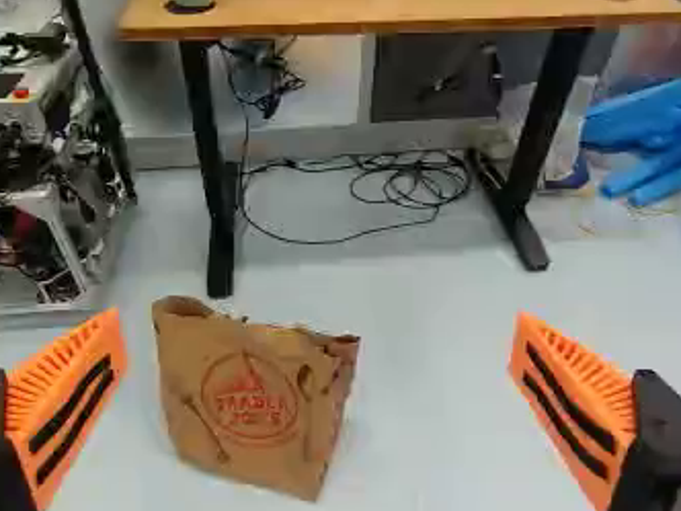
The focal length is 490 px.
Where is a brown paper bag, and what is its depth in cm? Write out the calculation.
Pixel: (255, 395)
Opposite edges: (161, 377), (340, 420)
Apparent size = √((340 − 161)² + (420 − 377)²) = 184 px
Physical size ≈ 33.0 cm
Depth = focal length × physical size / apparent size = 490 × 33.0 / 184 = 87.9 cm
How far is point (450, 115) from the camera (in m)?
1.691
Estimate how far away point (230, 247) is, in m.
1.332
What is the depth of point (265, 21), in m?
0.856
